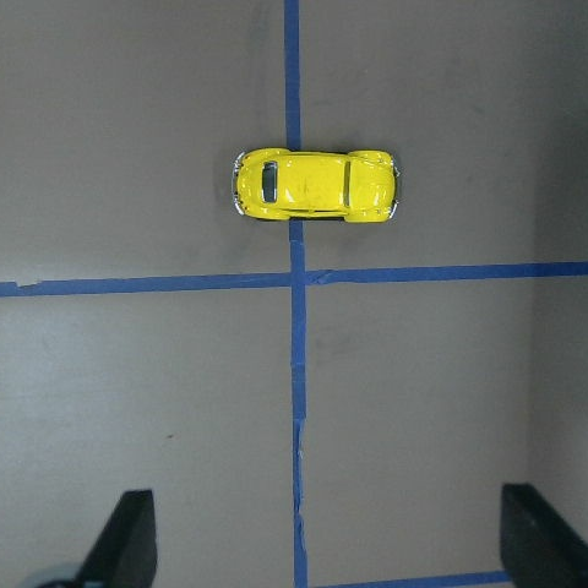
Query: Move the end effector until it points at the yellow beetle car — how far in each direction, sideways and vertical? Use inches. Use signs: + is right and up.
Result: [-0.5, 4.3]
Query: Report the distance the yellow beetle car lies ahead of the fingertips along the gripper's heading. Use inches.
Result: 8.3
